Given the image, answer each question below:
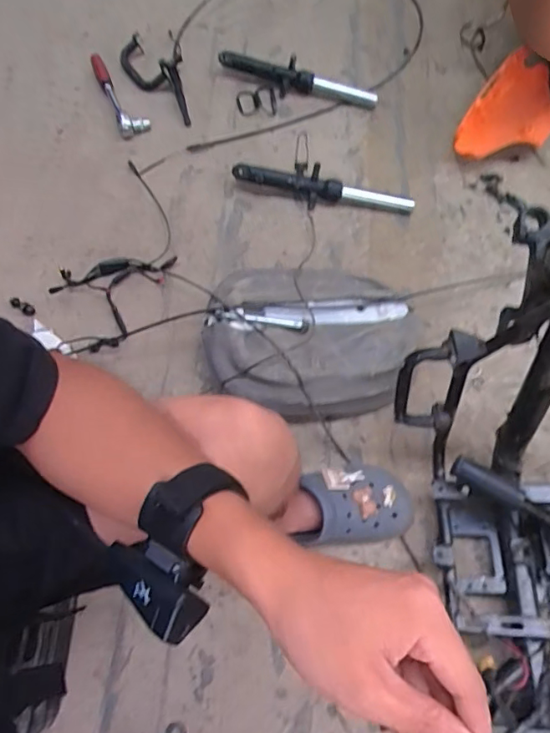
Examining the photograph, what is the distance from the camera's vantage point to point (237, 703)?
0.696 metres

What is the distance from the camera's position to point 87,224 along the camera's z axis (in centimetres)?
95.7

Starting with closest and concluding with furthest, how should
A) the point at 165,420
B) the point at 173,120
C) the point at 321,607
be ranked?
the point at 321,607 < the point at 165,420 < the point at 173,120

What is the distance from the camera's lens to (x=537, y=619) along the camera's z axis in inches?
26.45

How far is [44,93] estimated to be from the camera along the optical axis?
1054mm

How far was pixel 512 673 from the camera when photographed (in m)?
0.657

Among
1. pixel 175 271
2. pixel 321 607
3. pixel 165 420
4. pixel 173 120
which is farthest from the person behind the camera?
pixel 173 120

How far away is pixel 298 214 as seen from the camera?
0.962 metres

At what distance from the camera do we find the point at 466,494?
746mm

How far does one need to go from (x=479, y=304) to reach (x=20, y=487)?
80.8 centimetres

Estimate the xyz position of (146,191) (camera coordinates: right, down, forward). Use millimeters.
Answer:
(-233, -318, 947)

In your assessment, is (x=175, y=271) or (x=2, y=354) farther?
(x=175, y=271)

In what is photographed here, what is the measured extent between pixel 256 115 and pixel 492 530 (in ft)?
2.781

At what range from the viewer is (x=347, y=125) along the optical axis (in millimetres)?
1048

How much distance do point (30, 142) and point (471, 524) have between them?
3.411 ft

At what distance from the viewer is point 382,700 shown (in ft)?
0.780

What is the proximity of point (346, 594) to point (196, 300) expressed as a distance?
0.640m

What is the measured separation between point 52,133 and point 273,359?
0.648 metres

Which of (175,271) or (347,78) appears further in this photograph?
(347,78)

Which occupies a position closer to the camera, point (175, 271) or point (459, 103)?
point (175, 271)

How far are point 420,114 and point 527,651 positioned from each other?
962 millimetres

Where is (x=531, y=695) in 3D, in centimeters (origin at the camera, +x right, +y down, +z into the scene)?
(31.4, 40.4, 64.0)

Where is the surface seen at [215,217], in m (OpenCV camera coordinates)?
(-0.111, -0.277, 0.970)
